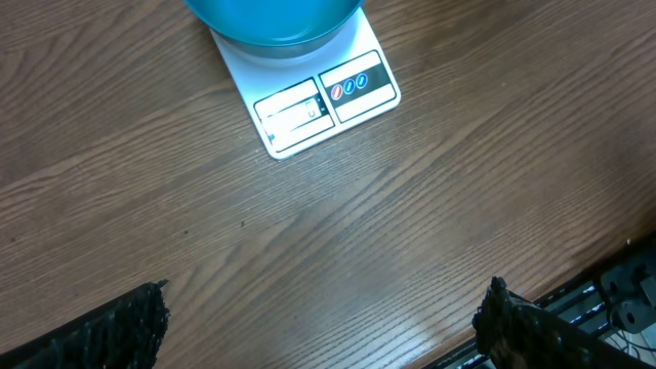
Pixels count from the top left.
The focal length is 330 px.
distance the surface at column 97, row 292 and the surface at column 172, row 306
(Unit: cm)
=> 7.6
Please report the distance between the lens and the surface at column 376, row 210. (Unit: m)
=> 0.356
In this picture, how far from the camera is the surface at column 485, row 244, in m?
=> 0.361
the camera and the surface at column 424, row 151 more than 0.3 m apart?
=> yes
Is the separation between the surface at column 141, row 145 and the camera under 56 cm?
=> yes
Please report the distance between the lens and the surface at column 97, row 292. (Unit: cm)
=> 33.2
